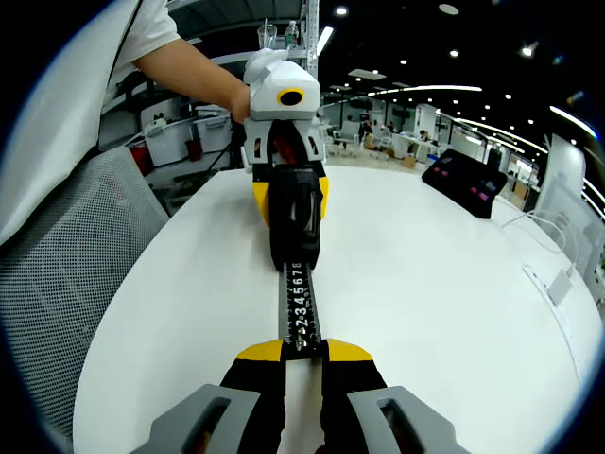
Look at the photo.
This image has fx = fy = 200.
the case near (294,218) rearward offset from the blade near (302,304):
26 mm
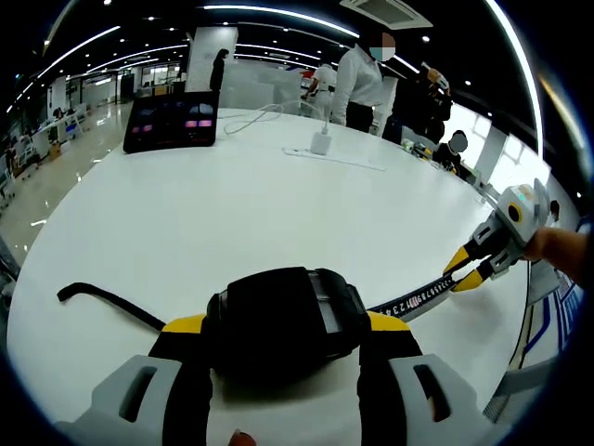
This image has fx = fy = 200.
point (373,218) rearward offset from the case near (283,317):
223 mm
